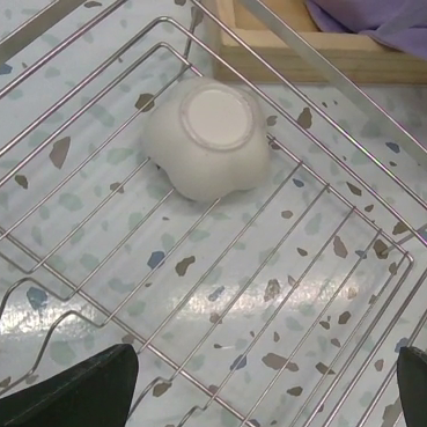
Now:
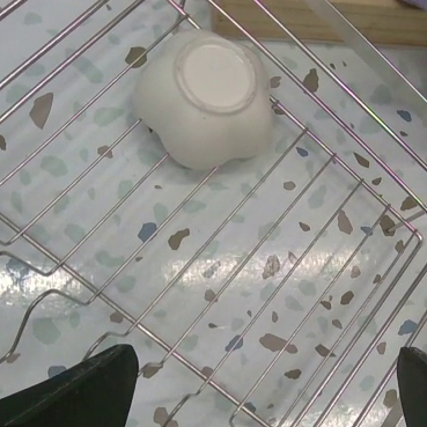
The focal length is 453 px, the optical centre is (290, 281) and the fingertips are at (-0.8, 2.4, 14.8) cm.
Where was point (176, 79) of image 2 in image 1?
[181, 121]
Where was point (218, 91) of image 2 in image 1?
[219, 131]
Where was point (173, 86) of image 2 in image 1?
[178, 128]
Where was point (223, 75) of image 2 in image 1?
[224, 116]
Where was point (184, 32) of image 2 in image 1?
[188, 80]
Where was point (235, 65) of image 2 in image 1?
[234, 107]
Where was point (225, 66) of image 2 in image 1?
[225, 108]
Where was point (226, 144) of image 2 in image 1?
[227, 177]
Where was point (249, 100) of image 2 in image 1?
[247, 137]
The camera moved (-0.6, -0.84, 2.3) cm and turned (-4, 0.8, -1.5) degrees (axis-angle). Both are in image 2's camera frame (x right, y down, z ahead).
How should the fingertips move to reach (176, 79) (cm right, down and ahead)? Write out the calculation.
Same point in image 1: (181, 121)
Lens distortion: small
With the camera's turn undone = (181, 121) rotated by (4, -0.8, 1.5) degrees = (176, 81)
Disparity in y = 81 − 79 = 2 px, too small to triangulate
Depth ≈ 28.0 cm
Right of the camera = (x − centre x) × depth ÷ focal length = (176 − 290) × 28.0 ÷ 453 = -7.0 cm
Down from the camera = (y − centre y) × depth ÷ focal length = (79 − 281) × 28.0 ÷ 453 = -12.5 cm
Offset = (right, down, depth) − fingertips = (-7.0, -12.5, 28.0) − (-0.8, 2.4, 14.8) = (-6.2, -14.9, 13.2) cm
Would closing now pinch that exact spot? no
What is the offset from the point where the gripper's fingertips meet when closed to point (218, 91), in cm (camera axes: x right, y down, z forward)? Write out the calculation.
Same point in image 1: (219, 131)
Lens distortion: small
With the camera's turn undone = (219, 131) rotated by (4, -0.8, 1.5) degrees = (215, 93)
Disparity in x = 215 − 218 = -3 px, too small to triangulate
Depth ≈ 28.7 cm
Right of the camera = (x − centre x) × depth ÷ focal length = (218 − 290) × 28.7 ÷ 453 = -4.6 cm
Down from the camera = (y − centre y) × depth ÷ focal length = (91 − 281) × 28.7 ÷ 453 = -12.0 cm
Offset = (right, down, depth) − fingertips = (-4.6, -12.0, 28.7) − (-0.8, 2.4, 14.8) = (-3.8, -14.4, 13.9) cm
Would closing now pinch that exact spot? no
